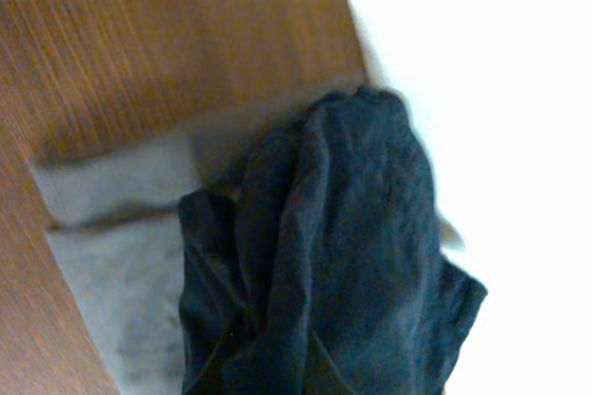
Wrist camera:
the grey cloth located at (111, 193) approach depth from the gripper tips	4.1in
the grey cloth located at (111, 193) sideways distance from gripper	left 3.5in
